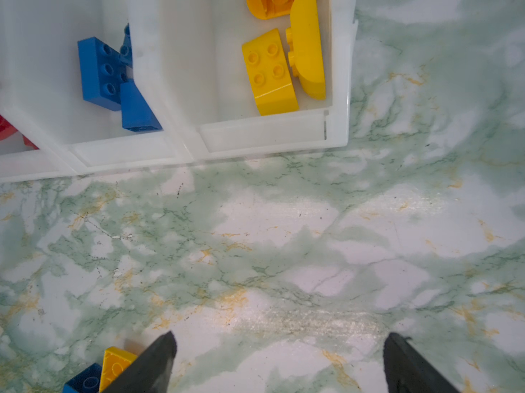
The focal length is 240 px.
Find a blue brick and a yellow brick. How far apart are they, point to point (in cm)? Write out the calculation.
Blue brick: pixel (103, 70), depth: about 21.2 cm
Yellow brick: pixel (263, 52), depth: about 19.0 cm
Gap across the image: about 14.2 cm
Depth gap = 21.2 - 19.0 = 2.2 cm
Distance = sqrt(gap across the image^2 + depth gap^2) = sqrt(14.2^2 + 2.2^2) = 14.4 cm
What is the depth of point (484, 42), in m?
0.175
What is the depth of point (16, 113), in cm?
17.7
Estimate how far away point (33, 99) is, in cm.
18.2
